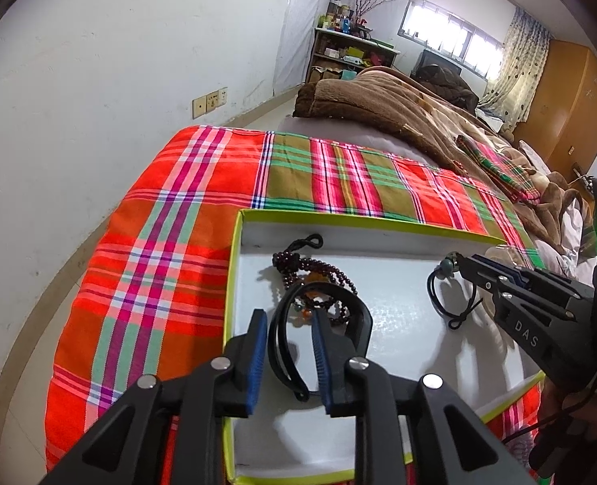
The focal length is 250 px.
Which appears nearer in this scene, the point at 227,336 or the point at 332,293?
the point at 227,336

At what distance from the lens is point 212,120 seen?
100.5 centimetres

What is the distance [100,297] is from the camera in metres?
0.120

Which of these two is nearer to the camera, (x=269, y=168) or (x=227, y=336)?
(x=227, y=336)

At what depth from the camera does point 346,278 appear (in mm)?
154

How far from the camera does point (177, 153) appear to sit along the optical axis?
0.734 feet

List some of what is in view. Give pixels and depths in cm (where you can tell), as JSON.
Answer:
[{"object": "dark red bead string", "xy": [324, 270]}, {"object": "plaid cover", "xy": [163, 234], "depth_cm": 16.3}, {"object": "black cord", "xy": [432, 294]}, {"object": "black band", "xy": [362, 318]}]

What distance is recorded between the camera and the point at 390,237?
0.181m

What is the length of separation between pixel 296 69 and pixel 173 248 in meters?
1.995

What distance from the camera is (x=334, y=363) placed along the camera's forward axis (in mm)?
75

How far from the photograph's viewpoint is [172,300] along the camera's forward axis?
13.5cm

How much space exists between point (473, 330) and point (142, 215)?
0.291 m

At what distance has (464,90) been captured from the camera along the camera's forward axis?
4.965ft

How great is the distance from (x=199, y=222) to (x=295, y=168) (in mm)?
109

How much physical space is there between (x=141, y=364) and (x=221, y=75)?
3.819 ft

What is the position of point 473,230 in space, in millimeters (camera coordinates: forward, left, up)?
(253, -220, 18)

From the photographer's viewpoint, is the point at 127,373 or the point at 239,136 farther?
the point at 239,136

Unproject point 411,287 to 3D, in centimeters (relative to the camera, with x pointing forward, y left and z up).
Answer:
(17.5, -8.8, -3.4)
